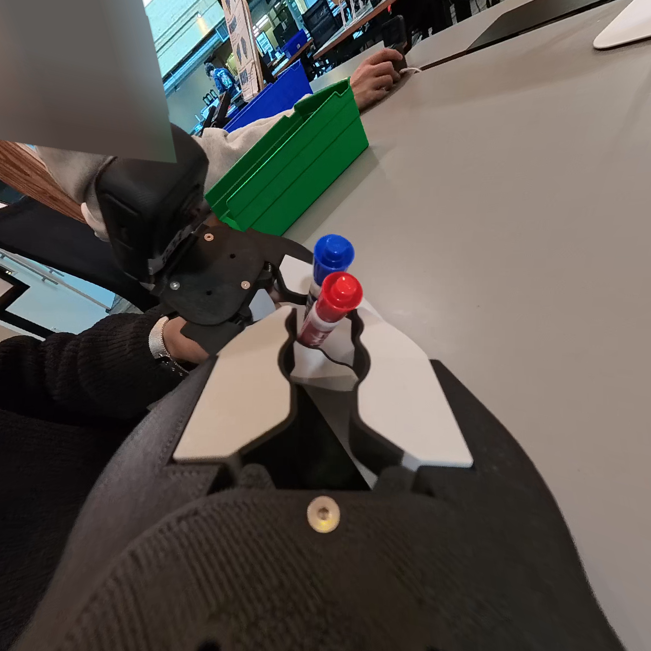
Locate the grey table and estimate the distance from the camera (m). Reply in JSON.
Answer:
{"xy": [511, 246], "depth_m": 0.218}

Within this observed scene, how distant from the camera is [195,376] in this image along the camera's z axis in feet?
0.282

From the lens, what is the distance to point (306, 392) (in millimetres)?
252

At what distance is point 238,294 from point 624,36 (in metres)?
0.463

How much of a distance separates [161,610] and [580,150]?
0.363 meters

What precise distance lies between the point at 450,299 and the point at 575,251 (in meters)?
0.084

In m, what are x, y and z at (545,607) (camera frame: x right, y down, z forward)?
(0.033, 0.042, 0.041)

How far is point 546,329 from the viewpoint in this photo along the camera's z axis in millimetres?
171

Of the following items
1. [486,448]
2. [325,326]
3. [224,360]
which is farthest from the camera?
[325,326]

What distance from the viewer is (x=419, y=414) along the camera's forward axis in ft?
0.247

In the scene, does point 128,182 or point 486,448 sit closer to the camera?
point 486,448

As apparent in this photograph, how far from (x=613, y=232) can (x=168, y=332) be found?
1.140 feet

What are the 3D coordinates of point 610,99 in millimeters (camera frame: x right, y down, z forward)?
(257, -204, 246)

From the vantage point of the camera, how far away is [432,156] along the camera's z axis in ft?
1.177

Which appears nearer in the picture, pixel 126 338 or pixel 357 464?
pixel 357 464

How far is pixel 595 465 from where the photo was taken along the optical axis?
0.417 ft

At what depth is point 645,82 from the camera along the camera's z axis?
236 mm

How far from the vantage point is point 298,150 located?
431 mm
